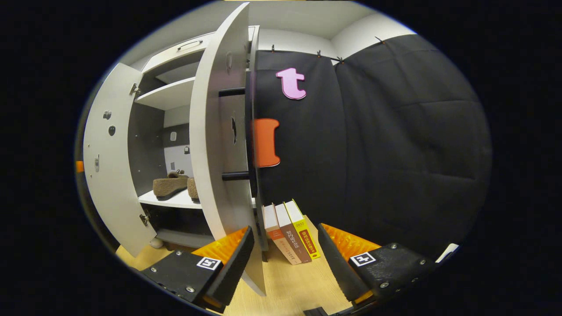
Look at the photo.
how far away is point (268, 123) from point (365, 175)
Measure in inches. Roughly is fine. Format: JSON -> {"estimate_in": 29}
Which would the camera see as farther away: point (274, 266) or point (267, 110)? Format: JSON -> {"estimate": "point (267, 110)"}
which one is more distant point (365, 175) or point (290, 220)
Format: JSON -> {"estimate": "point (365, 175)"}
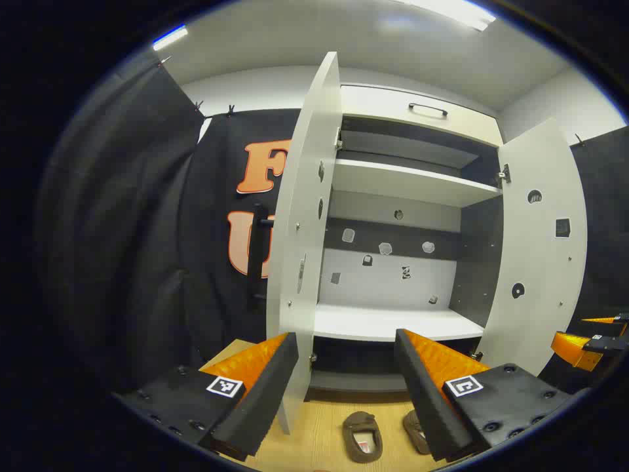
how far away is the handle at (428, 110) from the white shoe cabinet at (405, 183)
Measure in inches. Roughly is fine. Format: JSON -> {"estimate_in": 13}
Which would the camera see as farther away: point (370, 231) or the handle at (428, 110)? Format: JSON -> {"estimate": "point (370, 231)"}
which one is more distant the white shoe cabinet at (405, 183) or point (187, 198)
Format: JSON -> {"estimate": "point (187, 198)"}
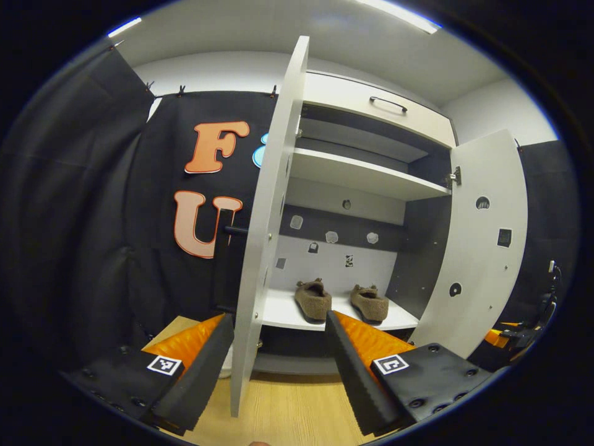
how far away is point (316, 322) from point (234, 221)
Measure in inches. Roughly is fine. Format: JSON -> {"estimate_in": 21}
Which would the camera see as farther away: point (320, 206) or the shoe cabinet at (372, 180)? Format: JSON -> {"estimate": "point (320, 206)"}
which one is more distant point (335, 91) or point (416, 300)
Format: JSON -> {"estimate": "point (416, 300)"}
